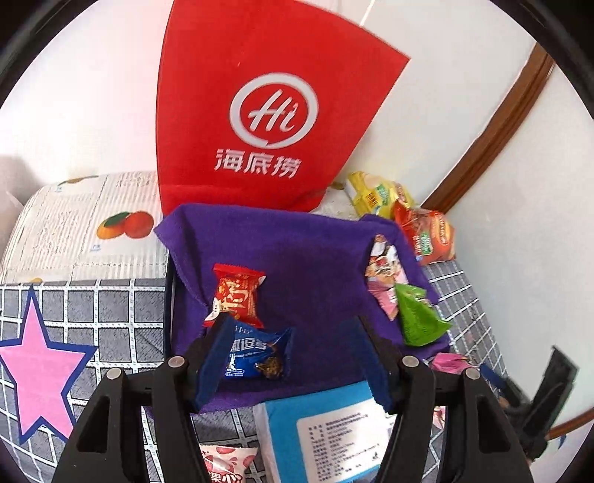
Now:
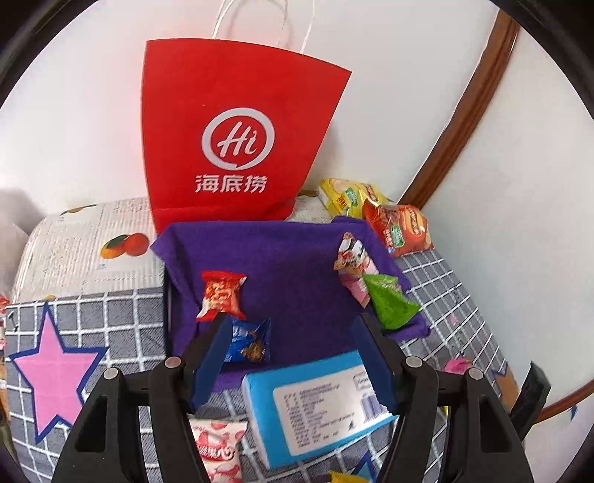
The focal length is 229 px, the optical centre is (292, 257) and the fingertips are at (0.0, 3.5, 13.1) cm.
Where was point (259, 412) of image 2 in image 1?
[278, 443]
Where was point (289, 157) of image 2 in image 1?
[328, 141]
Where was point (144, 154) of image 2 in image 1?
[159, 117]
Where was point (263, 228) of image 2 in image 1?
[288, 220]
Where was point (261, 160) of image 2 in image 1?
[297, 140]
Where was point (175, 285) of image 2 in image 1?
[181, 278]
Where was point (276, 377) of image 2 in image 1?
[302, 405]
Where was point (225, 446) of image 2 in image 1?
[232, 472]
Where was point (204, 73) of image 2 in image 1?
[245, 28]
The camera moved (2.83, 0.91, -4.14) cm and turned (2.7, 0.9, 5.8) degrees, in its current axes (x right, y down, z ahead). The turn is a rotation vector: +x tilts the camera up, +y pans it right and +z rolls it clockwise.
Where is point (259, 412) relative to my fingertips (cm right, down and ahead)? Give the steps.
Same point in image 1: (278, 443)
Lens distortion: too large to triangulate
Depth ~ 14.9 cm
Right of the camera ~ -2.6 cm
Down from the camera ~ 12.2 cm
From the fingertips = (right, down, depth) - fingertips = (-2.6, 12.2, 14.9) - (0.0, 3.5, 13.1) = (-2.6, 8.7, 1.8) cm
Between the fingers? no
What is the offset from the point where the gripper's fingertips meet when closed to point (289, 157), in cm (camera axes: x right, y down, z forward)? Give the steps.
Same point in image 1: (328, 141)
Lens distortion: too large to triangulate
Depth ~ 27.5 cm
Right of the camera ~ -0.5 cm
Down from the camera ~ -12.9 cm
From the fingertips = (right, down, depth) - fingertips = (-0.5, -12.9, 27.5) - (0.0, 3.5, 13.1) = (-0.5, -16.4, 14.4) cm
Between the fingers? no
